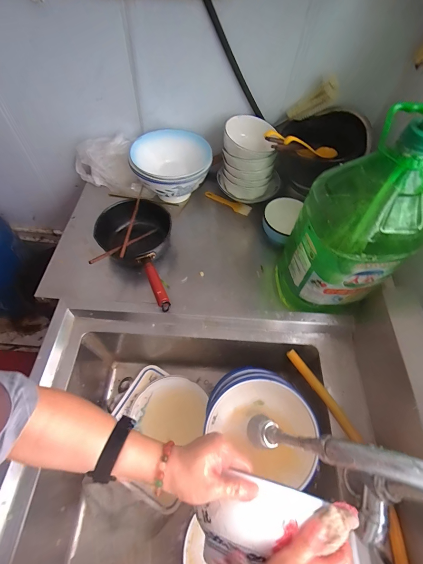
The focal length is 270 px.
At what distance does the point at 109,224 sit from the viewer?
73.8 centimetres

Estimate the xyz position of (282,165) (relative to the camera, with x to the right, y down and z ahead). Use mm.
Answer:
(203, -334, 765)

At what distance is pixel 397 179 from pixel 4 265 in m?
1.282

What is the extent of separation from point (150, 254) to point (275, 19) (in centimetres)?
60.8

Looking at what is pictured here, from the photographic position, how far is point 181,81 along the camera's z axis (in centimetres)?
78.7

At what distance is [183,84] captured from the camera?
2.618 ft

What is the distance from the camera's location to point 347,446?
9.94 inches

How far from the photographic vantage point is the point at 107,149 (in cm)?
80.3

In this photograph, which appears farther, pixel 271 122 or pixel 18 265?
pixel 18 265

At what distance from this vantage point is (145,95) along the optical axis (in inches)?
30.76

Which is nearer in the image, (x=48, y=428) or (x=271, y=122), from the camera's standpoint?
(x=48, y=428)

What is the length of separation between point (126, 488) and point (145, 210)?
694 millimetres

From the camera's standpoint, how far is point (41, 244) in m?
1.315

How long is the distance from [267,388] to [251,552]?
25.9cm

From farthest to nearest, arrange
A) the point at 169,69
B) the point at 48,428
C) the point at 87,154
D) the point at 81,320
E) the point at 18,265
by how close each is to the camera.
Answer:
the point at 18,265 > the point at 87,154 > the point at 169,69 > the point at 81,320 > the point at 48,428

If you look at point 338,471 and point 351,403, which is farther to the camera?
point 351,403

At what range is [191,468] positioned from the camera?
0.323 m

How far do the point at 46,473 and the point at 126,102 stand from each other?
104.4 cm

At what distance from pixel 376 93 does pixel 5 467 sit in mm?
1266

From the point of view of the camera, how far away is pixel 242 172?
742 mm

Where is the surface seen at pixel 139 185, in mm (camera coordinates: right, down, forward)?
(-209, -284, 792)

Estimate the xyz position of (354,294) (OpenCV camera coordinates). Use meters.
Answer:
(0.296, 0.026, 0.560)

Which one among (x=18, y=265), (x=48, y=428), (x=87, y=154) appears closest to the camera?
(x=48, y=428)
